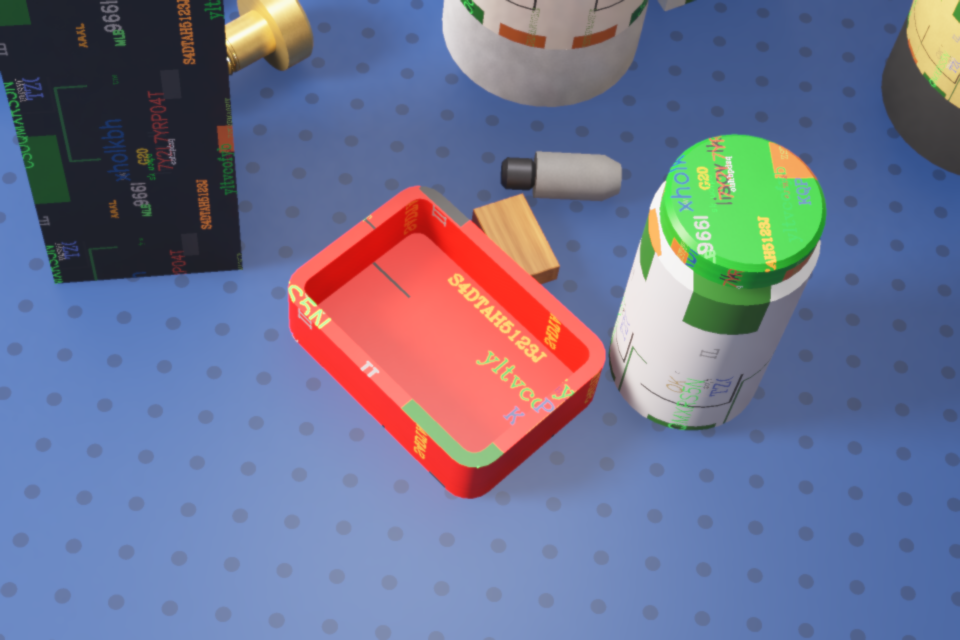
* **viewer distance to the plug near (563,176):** 0.73 meters.
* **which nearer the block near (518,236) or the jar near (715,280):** The jar.
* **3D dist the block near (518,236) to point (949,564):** 0.21 meters.
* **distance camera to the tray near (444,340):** 0.70 meters.
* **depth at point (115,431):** 0.68 meters.
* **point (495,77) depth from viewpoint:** 0.76 meters.
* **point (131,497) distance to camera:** 0.66 meters.
